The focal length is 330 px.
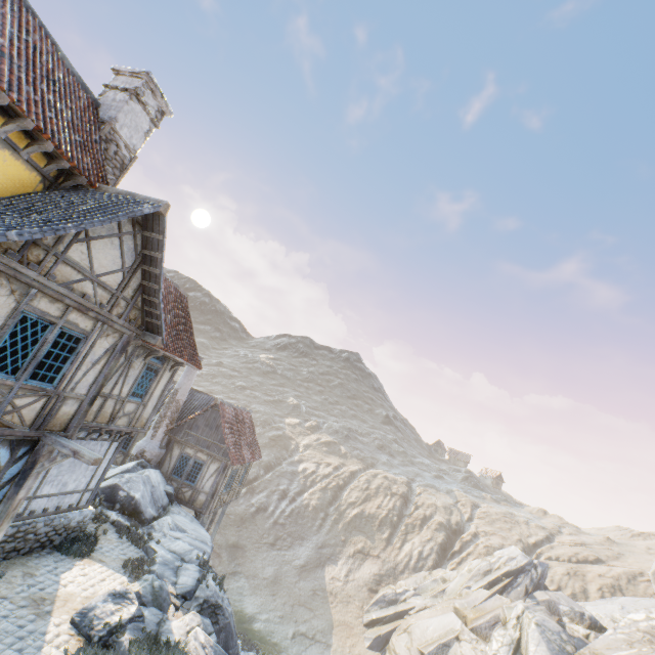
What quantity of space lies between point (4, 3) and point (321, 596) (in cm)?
4236

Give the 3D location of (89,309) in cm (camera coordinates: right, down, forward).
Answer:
(-557, -42, 766)

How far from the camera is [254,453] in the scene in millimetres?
24109

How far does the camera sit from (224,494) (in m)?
20.6

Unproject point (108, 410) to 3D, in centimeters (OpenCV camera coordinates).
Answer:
(-715, 273, 1071)

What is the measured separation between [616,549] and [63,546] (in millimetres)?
67439

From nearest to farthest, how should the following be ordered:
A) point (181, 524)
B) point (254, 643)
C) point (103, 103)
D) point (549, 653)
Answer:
point (103, 103) < point (181, 524) < point (549, 653) < point (254, 643)

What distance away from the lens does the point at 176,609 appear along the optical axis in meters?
10.0

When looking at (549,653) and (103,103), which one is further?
(549,653)

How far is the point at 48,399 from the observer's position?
24.3 ft

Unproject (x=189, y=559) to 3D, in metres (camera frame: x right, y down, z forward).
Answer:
(-5.31, 8.95, 12.64)

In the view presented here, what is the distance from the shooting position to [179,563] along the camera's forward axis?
1216 cm

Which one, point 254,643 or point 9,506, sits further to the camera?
point 254,643

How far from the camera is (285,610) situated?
2938 centimetres

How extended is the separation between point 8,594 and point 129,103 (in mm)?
14061

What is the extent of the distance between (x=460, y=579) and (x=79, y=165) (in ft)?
141

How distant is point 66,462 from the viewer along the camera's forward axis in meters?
10.5

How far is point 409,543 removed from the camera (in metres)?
41.3

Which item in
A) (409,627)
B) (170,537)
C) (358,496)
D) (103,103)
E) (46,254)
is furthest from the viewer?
(358,496)

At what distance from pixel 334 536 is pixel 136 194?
146 ft

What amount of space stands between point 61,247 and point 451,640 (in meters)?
35.4

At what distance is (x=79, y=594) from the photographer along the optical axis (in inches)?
360

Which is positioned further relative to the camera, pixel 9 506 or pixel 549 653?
pixel 549 653
